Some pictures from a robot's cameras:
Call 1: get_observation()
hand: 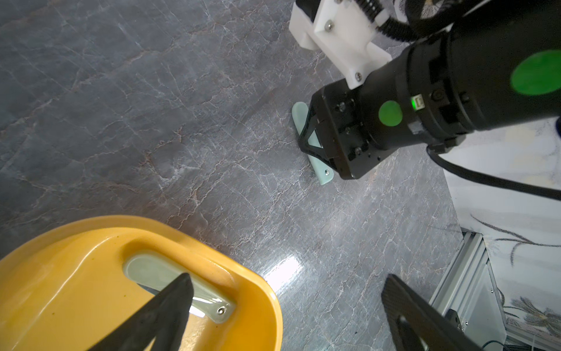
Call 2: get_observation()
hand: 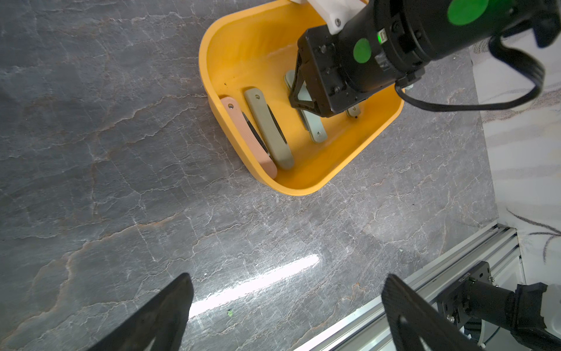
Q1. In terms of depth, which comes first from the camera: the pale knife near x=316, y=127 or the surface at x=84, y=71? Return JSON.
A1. {"answer": "surface at x=84, y=71"}

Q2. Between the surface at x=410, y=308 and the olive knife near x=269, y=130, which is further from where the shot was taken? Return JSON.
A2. {"answer": "olive knife near x=269, y=130"}

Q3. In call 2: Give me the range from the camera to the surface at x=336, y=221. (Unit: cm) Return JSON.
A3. {"answer_cm": 28.1}

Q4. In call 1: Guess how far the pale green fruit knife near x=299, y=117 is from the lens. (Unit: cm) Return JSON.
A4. {"answer_cm": 23.4}

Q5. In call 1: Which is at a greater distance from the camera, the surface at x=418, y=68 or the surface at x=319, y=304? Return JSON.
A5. {"answer": "surface at x=319, y=304"}

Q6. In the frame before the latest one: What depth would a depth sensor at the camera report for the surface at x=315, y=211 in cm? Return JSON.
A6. {"answer_cm": 24.8}

